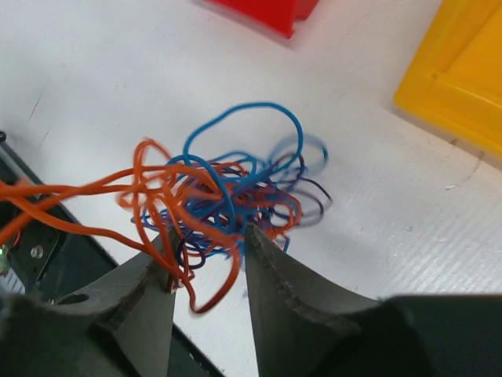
Horizontally, the yellow bin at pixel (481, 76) is offset from the gripper to the right.
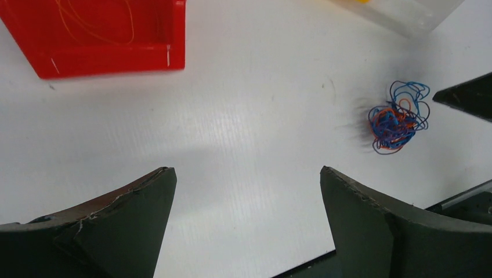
Horizontally, the red bin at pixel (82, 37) is offset from the gripper to the left.
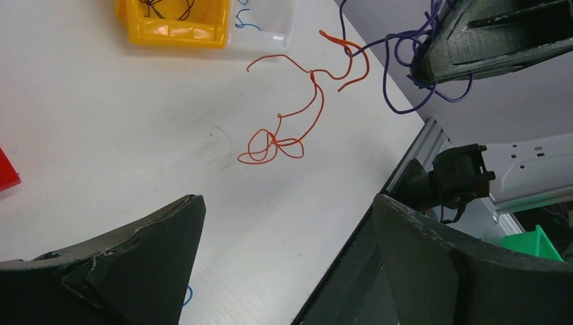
Horizontally, the yellow bin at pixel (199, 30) is offset from the gripper to the left.
